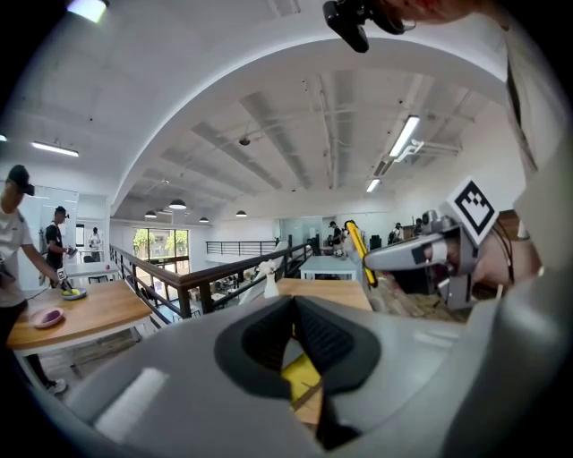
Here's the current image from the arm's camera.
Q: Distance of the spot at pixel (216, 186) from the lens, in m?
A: 5.525 m
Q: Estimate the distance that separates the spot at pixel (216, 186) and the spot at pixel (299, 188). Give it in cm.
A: 387.4 cm
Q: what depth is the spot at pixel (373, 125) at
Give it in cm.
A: 221.8 cm
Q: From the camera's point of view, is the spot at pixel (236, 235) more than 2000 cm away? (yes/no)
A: No
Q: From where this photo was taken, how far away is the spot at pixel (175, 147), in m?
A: 2.750 m
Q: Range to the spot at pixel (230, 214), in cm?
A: 717.5 cm
